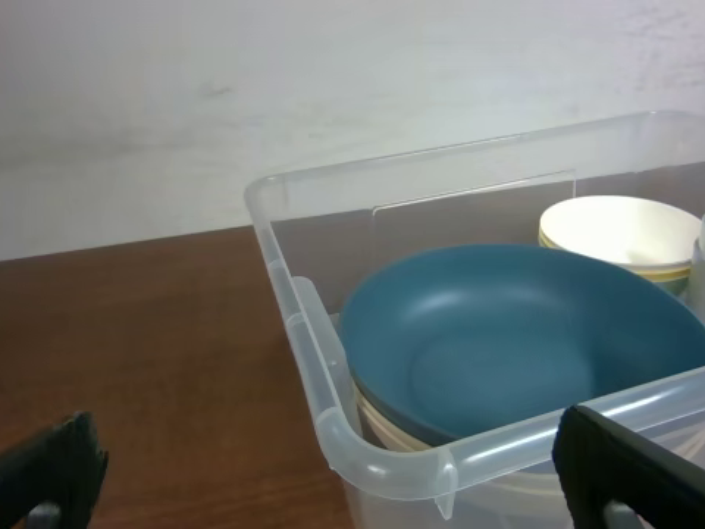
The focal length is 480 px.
which is nearer, the blue plate at <525, 337> or the cream bowl at <619, 232> The blue plate is closer.
How far apart are the blue plate at <525, 337> and the cream bowl at <619, 232> in real space, point to point in inches? My estimate is 6.2in.
What's the depth of the spot at pixel <542, 423> in this frame in inches? Depth: 5.7in.
am i right that the spot at pixel <554, 238> is further from camera than the spot at pixel <325, 473> yes
For this image, determine the depth of the spot at pixel <384, 138>. In inches, please. I'd estimate 23.6in.
Tell me the distance from the viewpoint to the spot at pixel <569, 196>. In inches, please. The camera is 17.0in from the spot at pixel <569, 196>.
How far off is the spot at pixel <592, 155> from whoever took this picture in inches? 16.5in from the camera.
What's the distance from my viewpoint to the spot at pixel <489, 278> in inches? The depth is 14.4in.
